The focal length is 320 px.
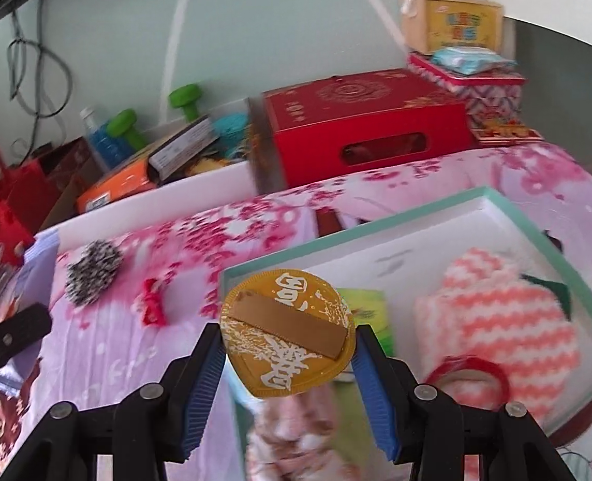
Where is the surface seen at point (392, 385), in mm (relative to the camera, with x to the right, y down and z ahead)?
(27, 40, 79)

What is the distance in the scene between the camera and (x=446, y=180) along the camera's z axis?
0.365 m

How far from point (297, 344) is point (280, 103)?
1.748 ft

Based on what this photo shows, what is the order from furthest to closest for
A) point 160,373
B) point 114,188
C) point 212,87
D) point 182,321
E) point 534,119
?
point 534,119
point 212,87
point 114,188
point 182,321
point 160,373

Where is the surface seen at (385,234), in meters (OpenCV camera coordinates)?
(0.089, -0.006, 0.308)

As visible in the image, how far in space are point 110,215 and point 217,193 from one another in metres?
0.178

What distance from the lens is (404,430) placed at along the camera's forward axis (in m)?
0.064

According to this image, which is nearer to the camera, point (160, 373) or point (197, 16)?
point (160, 373)

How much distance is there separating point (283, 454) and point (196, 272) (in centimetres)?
23.6

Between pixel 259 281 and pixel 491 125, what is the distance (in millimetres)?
611

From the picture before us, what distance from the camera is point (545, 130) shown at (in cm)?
79.1

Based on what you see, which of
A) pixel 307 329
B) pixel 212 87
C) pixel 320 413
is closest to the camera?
pixel 307 329

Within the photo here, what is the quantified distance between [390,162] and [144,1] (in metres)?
0.596

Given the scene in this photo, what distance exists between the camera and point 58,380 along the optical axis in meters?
0.253

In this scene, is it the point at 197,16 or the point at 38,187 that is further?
the point at 197,16

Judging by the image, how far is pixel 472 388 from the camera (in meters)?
0.156

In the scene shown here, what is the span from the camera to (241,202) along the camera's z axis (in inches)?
16.71

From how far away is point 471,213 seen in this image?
31.4 centimetres

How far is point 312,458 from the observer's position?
0.144m

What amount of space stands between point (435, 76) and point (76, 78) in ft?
2.573

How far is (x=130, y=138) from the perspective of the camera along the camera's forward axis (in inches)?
23.94

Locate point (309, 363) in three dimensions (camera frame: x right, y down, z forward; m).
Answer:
(0.005, 0.044, 0.107)

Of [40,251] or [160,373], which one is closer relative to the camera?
[40,251]
